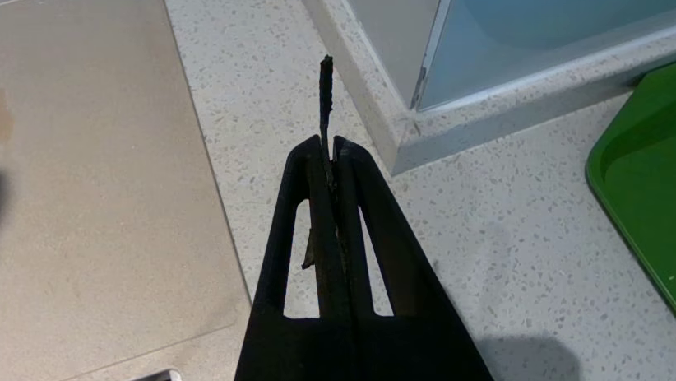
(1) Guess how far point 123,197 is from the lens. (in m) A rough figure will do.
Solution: 0.34m from the camera.
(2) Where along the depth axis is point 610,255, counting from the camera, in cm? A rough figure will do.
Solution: Approximately 35cm.
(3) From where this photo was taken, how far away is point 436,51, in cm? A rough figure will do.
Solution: The camera is 29cm from point 436,51.
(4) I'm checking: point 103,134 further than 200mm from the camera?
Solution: yes
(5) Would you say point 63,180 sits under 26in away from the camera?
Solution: yes
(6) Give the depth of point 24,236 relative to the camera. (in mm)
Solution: Close to 327mm.
